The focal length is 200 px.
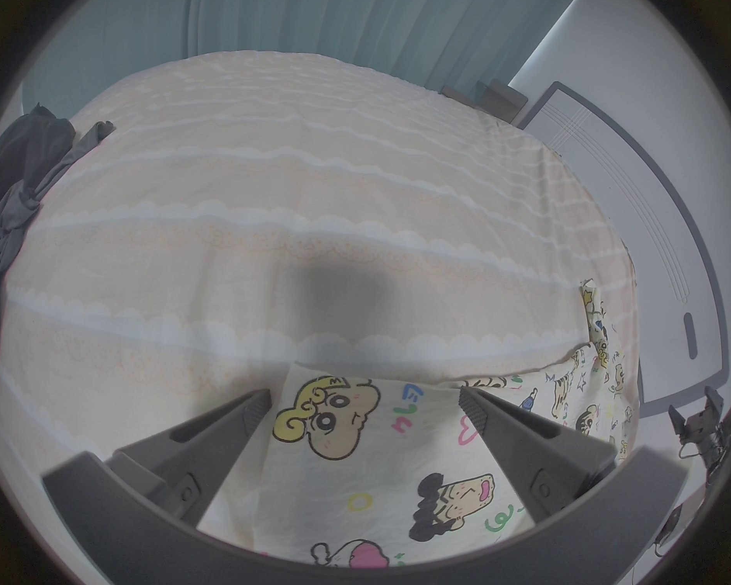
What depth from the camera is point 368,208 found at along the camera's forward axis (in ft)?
0.471

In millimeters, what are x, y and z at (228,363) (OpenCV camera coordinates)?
(-62, 32, 77)

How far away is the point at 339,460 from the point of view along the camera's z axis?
0.074 meters

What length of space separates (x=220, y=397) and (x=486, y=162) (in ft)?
1.592

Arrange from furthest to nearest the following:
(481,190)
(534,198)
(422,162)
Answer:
(534,198)
(481,190)
(422,162)

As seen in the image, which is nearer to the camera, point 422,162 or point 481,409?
point 481,409

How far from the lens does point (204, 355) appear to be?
7.5 cm

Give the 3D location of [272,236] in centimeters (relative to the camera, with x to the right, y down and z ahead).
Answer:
(-5.5, -3.3, 11.0)

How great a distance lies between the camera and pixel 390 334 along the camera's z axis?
10.7 centimetres

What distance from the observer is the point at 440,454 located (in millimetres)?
87

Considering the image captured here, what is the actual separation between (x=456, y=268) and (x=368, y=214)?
78 millimetres

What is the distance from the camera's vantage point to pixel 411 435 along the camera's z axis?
3.46 inches

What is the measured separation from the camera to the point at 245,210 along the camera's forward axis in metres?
0.112

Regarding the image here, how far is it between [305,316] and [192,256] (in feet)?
0.243

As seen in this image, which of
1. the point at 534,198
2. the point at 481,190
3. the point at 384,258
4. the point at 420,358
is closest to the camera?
the point at 420,358

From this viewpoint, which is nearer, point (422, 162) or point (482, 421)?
point (482, 421)

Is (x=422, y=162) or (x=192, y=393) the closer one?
(x=192, y=393)

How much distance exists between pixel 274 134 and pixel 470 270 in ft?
0.731

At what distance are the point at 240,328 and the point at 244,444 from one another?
0.171 feet

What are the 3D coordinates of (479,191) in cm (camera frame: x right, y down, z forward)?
(15.2, -13.3, 22.8)

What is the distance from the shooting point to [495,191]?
0.254 meters

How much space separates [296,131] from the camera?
167 mm

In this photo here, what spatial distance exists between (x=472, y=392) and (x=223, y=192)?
192 millimetres
